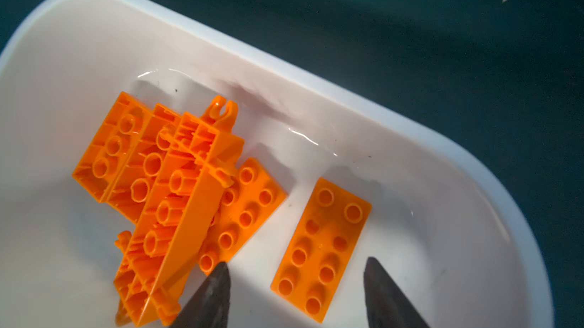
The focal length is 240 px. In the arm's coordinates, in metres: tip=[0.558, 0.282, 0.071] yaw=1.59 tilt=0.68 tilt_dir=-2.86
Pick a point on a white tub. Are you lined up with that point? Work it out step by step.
White tub: at (34, 257)
Going straight down, the gripper lands at: (300, 250)
Gap right in the image ~ -0.145 m
Gap up in the image ~ -0.005 m
Image right, in the arm's axes = (cos(yaw), sin(yaw)) = (cos(1.59), sin(1.59)) = (-0.019, 1.000)
Image up, in the arm's axes = (-sin(yaw), cos(yaw)) = (-1.000, -0.019)
Move = gap right * image right + gap up * image up = -0.145 * (-0.019, 1.000) + (-0.005) * (-1.000, -0.019) = (0.008, -0.145) m
Target = tip + move = (0.558, 0.282) + (0.008, -0.145) = (0.566, 0.137) m
Distance to move = sqrt(0.008**2 + (-0.145)**2) = 0.145 m
Lined up (within 0.02 m)? 0.145 >= 0.02, so no
